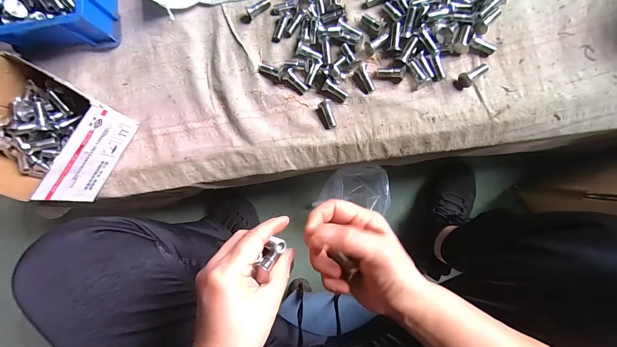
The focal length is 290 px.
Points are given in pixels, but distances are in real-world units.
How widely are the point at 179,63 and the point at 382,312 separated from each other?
0.410 metres

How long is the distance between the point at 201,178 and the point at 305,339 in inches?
10.87

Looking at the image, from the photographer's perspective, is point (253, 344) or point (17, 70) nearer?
point (253, 344)

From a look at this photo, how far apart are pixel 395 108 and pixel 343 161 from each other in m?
0.098

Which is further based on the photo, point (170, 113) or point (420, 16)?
point (170, 113)

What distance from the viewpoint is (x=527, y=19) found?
37.4cm

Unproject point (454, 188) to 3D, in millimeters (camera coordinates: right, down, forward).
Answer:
(319, 33, 632)

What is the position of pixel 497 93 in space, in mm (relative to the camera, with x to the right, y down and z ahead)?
(241, -102, 368)

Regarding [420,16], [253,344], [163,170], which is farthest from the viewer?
[163,170]

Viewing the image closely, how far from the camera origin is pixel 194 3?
0.414 meters

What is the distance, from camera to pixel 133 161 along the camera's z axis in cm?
40.5

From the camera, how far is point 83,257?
0.986 feet

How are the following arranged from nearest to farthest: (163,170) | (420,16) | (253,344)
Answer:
(253,344), (420,16), (163,170)

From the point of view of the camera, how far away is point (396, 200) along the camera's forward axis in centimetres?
65.7

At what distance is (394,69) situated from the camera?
370 millimetres

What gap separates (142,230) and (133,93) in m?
0.199

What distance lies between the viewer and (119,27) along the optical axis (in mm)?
427

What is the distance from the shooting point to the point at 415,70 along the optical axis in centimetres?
37.2

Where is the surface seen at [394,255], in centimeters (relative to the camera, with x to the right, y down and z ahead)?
(6.8, 6.5, 23.0)

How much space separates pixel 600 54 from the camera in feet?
1.188

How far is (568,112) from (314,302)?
1.504ft

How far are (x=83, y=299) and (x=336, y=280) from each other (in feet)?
0.842
